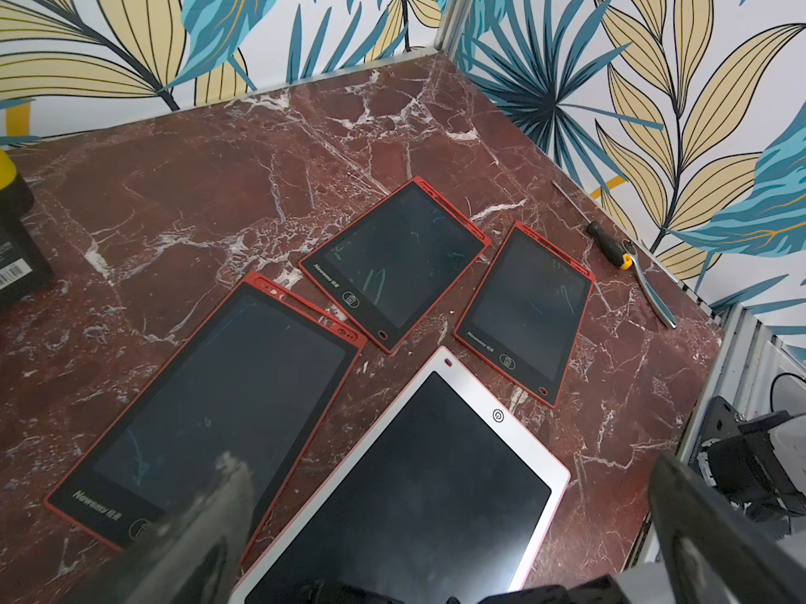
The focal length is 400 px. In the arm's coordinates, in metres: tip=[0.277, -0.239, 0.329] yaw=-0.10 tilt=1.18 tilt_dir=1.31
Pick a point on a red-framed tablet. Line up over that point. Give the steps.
Red-framed tablet: pixel (241, 396)
Spot straight below the gripper: (314, 555)
Gap right in the picture ~ -0.086 m
Gap up in the picture ~ 0.108 m
Picture right, in the arm's axes = (cos(yaw), sin(yaw)) = (cos(-0.10), sin(-0.10)) = (0.995, -0.100)
Picture up, in the arm's axes = (-sin(yaw), cos(yaw)) = (0.100, 0.995)
Move = gap right * picture right + gap up * picture up = -0.086 * (0.995, -0.100) + 0.108 * (0.100, 0.995) = (-0.075, 0.116) m
Target = tip + move = (0.277, -0.239) + (-0.075, 0.116) = (0.202, -0.123) m
Distance to move = sqrt((-0.075)**2 + 0.116**2) = 0.138 m
Lined up to begin with (within 0.02 m)? 0.138 >= 0.02, so no
